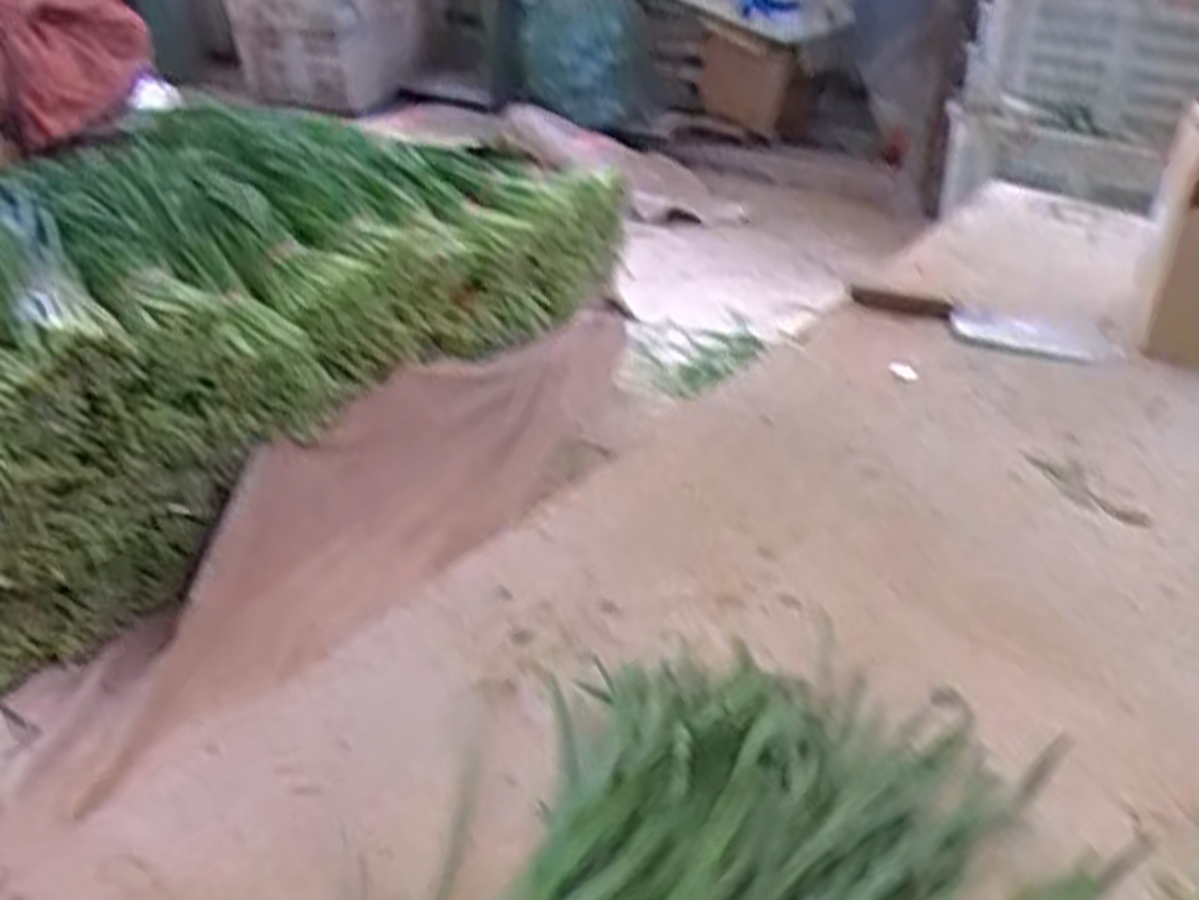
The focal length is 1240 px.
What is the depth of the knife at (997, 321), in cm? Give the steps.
Edge pixels: (857, 303), (1105, 335)
Physical size across the view ≈ 26.7 cm
Size in pixels = √((1105 − 857)² + (335 − 303)²) = 250 px
Distance from the camera = focal length × physical size ÷ size in pixels = 1240 × 26.7 ÷ 250 = 132.4 cm
